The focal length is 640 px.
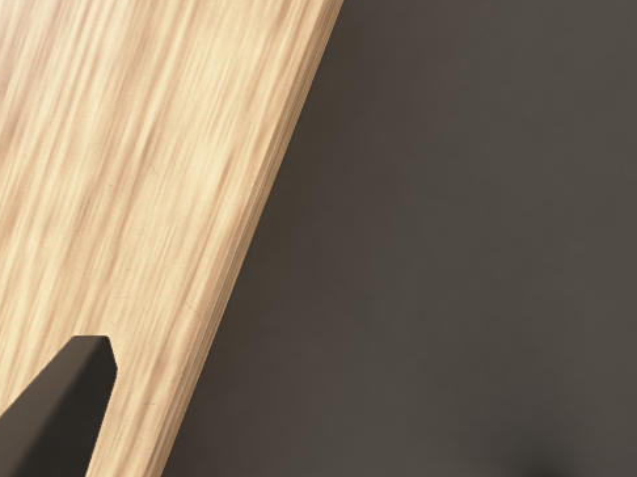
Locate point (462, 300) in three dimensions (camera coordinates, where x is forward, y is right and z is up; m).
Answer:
(0.866, 0.195, -0.085)

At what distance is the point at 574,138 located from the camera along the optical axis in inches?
32.63

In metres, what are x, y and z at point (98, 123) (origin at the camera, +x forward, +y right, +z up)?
(0.217, -0.075, 0.039)

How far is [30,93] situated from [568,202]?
0.75 meters

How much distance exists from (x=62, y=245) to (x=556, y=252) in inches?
29.32

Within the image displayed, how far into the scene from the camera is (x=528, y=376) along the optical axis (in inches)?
34.21

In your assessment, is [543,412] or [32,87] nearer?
[32,87]

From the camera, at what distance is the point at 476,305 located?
0.86m

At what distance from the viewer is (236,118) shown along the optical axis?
213 millimetres

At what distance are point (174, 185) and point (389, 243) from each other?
26.20 inches

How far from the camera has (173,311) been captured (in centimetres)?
22.2

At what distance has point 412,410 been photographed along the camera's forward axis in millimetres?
889

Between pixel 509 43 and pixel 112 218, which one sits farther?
pixel 509 43

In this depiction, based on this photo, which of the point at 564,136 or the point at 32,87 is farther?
the point at 564,136

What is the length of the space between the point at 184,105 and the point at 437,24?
0.69m

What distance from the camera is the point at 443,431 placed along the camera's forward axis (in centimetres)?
88.8

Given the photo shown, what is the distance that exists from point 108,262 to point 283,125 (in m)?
0.08

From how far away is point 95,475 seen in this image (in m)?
0.23

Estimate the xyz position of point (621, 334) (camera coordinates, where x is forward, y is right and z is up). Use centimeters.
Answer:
(85.1, 40.6, -12.9)

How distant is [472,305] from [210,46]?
2.348 feet

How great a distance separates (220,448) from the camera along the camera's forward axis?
3.023 feet
